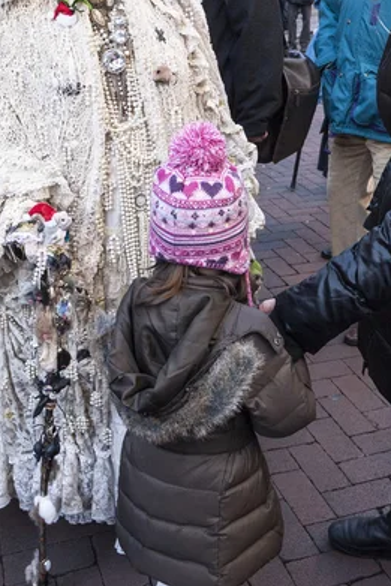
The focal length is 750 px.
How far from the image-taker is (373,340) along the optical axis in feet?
6.74

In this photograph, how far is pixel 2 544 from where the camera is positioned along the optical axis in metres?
2.54

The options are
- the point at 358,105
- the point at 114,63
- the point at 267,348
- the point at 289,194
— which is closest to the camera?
the point at 267,348

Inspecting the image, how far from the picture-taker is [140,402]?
162 cm

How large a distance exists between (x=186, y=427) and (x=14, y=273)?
714 mm

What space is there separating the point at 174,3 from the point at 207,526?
150 centimetres

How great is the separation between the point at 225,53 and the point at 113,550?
2043 millimetres

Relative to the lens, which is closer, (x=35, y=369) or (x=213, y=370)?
(x=213, y=370)

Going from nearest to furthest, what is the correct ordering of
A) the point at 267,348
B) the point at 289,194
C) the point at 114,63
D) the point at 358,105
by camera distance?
the point at 267,348
the point at 114,63
the point at 358,105
the point at 289,194

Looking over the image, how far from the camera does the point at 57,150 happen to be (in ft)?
6.80

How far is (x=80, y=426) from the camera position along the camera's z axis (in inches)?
92.8

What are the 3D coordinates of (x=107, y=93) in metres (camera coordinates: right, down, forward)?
(-0.25, -0.57, 2.11)

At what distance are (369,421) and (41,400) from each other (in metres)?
1.57

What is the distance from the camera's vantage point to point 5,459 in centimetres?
245

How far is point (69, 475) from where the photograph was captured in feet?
7.81

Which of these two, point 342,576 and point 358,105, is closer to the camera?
point 342,576

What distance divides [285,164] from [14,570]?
503 cm

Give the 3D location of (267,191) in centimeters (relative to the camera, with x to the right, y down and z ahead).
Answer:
(58, -82, 604)

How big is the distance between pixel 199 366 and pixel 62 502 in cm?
103

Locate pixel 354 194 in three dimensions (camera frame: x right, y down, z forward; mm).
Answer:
(827, -515, 3887)

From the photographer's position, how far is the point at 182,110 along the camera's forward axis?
87.5 inches

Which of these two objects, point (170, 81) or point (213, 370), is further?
point (170, 81)

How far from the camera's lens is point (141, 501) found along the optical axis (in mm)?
1815
